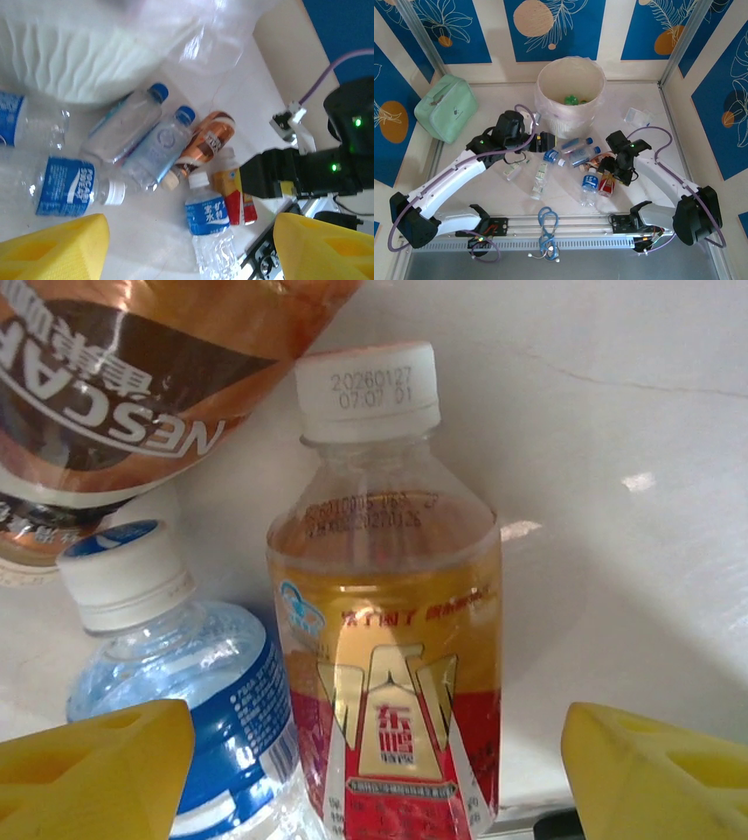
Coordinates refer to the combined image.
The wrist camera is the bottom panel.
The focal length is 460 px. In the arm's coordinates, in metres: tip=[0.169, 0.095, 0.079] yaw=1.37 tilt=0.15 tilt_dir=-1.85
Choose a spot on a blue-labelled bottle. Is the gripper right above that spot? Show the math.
Blue-labelled bottle: at (175, 677)
Going straight down, the gripper lands at: (383, 695)
Error right in the image ≈ -0.059 m
Error up in the image ≈ -0.012 m, ignoring height (the point only appears above the landing spot because of the viewpoint)
Image right, in the arm's axes = (cos(yaw), sin(yaw)) = (cos(1.37), sin(1.37)) = (0.199, 0.980)
Image up, in the arm's axes = (-sin(yaw), cos(yaw)) = (-0.980, 0.199)
Move = error right × image right + error up × image up = -0.059 × (0.199, 0.980) + (-0.012) × (-0.980, 0.199) = (0.000, -0.060) m
New position = tip + move = (0.169, 0.095) + (0.000, -0.060) = (0.169, 0.035) m
Length of the move = √(0.000² + (-0.060)²) = 0.060 m
Lined up (within 0.02 m)? 0.060 ≥ 0.02, so no
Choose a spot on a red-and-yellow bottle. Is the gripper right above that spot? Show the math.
Red-and-yellow bottle: at (392, 666)
Going straight down, the gripper lands at: (383, 695)
Error right in the image ≈ 0.001 m
Error up in the image ≈ 0.008 m
Image right, in the arm's axes = (cos(yaw), sin(yaw)) = (cos(1.37), sin(1.37)) = (0.199, 0.980)
Image up, in the arm's axes = (-sin(yaw), cos(yaw)) = (-0.980, 0.199)
Move = error right × image right + error up × image up = 0.001 × (0.199, 0.980) + 0.008 × (-0.980, 0.199) = (-0.008, 0.003) m
New position = tip + move = (0.169, 0.095) + (-0.008, 0.003) = (0.161, 0.098) m
Length of the move = √((-0.008)² + 0.003²) = 0.009 m
Lined up (within 0.02 m)? 0.009 < 0.02, so yes
